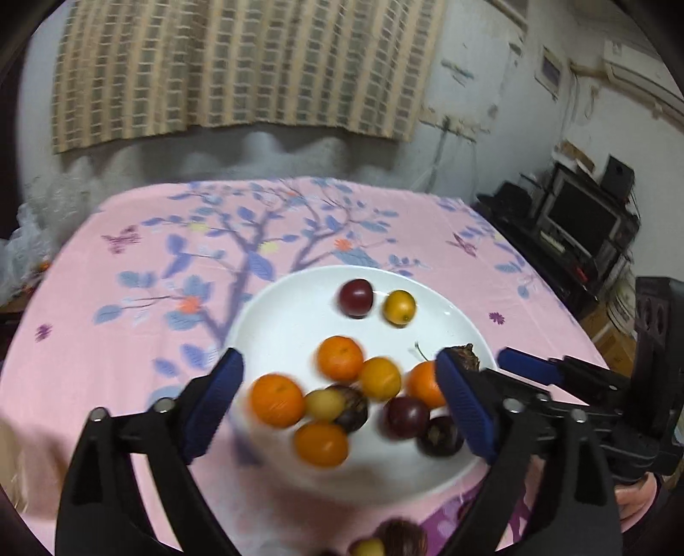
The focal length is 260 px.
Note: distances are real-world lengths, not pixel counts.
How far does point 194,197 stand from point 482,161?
127.9 centimetres

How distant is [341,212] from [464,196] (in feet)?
3.314

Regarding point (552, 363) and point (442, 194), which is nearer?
point (552, 363)

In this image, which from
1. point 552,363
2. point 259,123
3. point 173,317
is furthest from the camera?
point 259,123

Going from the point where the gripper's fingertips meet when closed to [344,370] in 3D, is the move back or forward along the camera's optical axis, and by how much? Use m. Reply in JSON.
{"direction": "forward", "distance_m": 0.076}

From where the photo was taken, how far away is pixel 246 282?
30.0cm

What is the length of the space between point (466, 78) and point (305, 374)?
1273 millimetres

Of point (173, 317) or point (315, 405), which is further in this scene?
point (173, 317)

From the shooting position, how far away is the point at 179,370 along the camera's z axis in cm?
20.0

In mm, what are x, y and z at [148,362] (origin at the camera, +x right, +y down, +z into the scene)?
(-180, 77, 194)

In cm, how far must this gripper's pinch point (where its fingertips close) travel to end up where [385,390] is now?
8.8

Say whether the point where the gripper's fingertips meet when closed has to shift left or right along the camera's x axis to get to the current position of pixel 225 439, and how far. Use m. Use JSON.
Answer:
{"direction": "left", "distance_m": 0.089}

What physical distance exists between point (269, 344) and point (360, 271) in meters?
0.140

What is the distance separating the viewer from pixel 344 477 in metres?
0.155

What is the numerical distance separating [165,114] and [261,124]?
363 mm

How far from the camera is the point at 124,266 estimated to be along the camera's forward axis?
269mm

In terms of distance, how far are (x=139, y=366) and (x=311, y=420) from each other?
0.562 ft

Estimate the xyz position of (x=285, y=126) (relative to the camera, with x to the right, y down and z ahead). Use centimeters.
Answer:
(-19.0, -55.9, 82.0)

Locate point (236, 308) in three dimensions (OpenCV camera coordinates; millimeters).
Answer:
(-109, 29, 267)

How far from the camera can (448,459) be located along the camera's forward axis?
0.539 ft

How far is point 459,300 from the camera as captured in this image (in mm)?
352

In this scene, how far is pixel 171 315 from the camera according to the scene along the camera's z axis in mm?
240

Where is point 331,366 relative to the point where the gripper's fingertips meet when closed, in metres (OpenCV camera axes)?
(-0.006, 0.034, 0.075)

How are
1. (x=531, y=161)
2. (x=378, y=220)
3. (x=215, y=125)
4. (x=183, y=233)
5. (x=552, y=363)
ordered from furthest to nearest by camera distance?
(x=531, y=161) > (x=215, y=125) > (x=378, y=220) > (x=183, y=233) > (x=552, y=363)

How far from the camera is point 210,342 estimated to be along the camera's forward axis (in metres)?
0.230

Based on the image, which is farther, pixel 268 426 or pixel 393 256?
pixel 393 256

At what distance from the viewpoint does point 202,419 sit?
0.070 metres
